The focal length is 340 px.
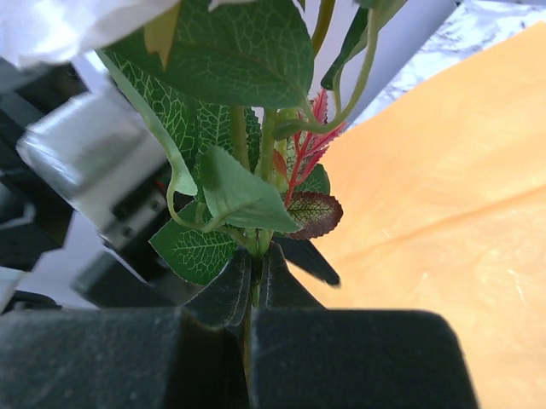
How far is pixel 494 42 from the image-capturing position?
0.56 m

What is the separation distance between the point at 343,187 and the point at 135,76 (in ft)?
1.93

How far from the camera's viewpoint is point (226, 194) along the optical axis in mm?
110

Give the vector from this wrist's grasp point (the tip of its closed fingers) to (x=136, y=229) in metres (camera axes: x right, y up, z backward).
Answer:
(-0.076, 0.006, -0.048)

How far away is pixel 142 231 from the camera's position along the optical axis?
19.9 centimetres

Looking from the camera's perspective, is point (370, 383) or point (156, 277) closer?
point (370, 383)

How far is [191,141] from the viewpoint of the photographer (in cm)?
11.4

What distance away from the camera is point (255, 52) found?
8.7cm

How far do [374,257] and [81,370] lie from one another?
55.0 centimetres

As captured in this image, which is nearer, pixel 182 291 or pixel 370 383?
pixel 370 383

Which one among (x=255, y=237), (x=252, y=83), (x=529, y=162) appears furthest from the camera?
(x=529, y=162)

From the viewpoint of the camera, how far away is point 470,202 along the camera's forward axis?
1.574 feet

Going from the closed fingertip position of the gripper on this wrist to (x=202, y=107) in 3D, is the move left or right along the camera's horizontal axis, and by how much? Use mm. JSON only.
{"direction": "left", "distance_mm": 19}

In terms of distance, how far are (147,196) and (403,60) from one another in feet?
2.30

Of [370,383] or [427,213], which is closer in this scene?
[370,383]

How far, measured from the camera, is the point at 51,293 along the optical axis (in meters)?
0.67

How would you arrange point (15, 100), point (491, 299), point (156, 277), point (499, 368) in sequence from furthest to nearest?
1. point (491, 299)
2. point (499, 368)
3. point (156, 277)
4. point (15, 100)

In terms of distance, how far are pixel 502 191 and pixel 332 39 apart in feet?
1.32

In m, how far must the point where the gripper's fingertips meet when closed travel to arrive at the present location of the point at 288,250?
0.08

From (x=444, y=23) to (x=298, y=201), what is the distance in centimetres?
71.3

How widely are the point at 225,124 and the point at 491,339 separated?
0.43m

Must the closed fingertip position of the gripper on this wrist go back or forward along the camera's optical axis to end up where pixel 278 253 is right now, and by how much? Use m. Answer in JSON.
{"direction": "back", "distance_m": 0.022}

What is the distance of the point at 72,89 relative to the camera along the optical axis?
19.1 centimetres

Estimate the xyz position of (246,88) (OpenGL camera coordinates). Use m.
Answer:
(-0.008, 0.033, -0.093)

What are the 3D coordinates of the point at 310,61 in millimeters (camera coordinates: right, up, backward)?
(10, 40, -91)

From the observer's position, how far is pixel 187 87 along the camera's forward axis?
0.300 feet

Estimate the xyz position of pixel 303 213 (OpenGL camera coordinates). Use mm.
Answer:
(12, -3, -139)
